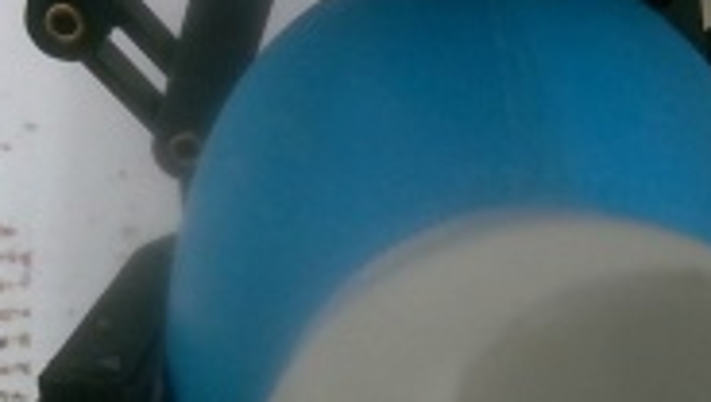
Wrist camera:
> From the camera, how far is the blue shoulder located at (419, 199)?
About 7.0 cm from the camera.
> What is the distance between the camera and the spot at (442, 202)?
It's about 7.0 cm away.
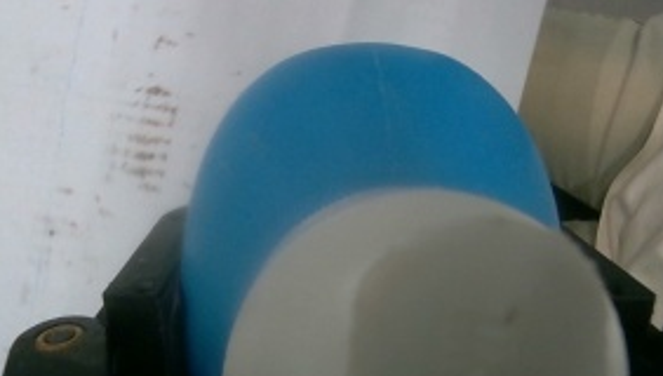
> From the camera, how far is the spot at (8, 247)?
About 34.3 cm from the camera.
> What is the distance between the camera and the bottle located at (370, 193)?
It's about 6.8 cm away.
